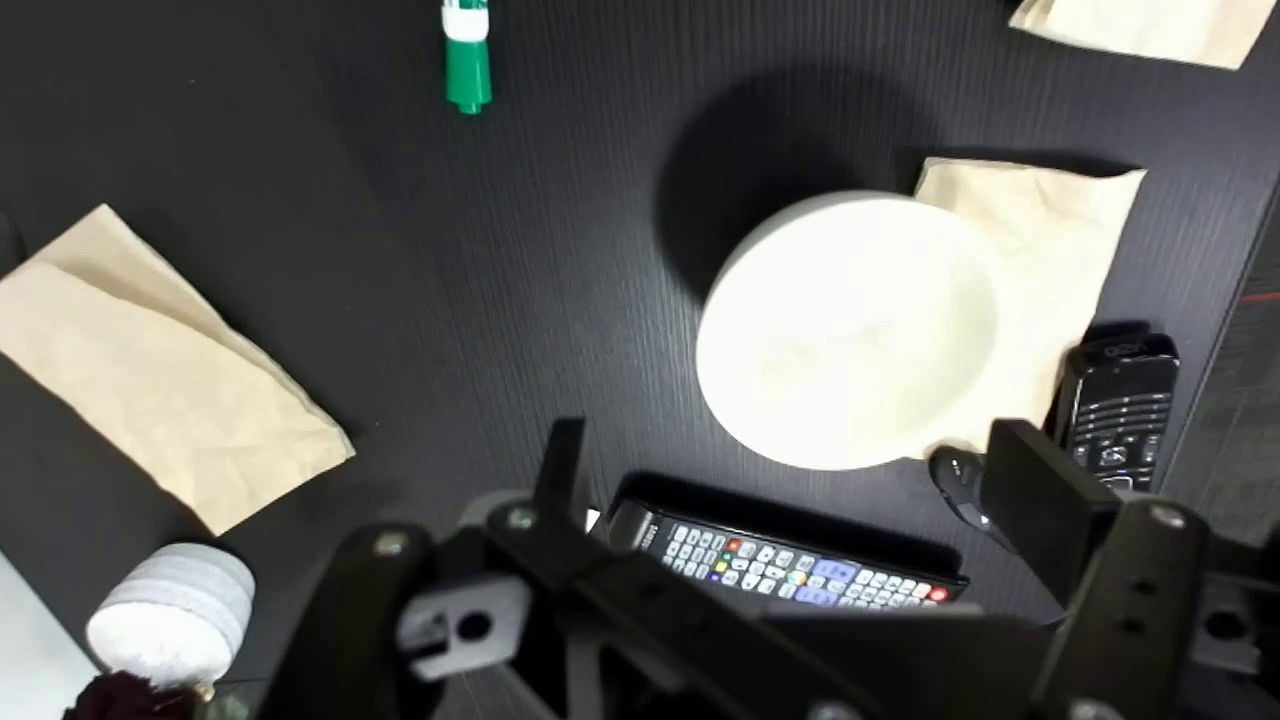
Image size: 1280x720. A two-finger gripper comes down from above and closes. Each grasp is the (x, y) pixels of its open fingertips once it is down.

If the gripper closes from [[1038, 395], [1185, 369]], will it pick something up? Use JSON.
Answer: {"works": true}

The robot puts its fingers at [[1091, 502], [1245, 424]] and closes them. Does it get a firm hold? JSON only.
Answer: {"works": false, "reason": "slips"}

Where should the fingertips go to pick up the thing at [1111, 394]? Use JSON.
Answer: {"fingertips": [[1034, 420], [1179, 400]]}

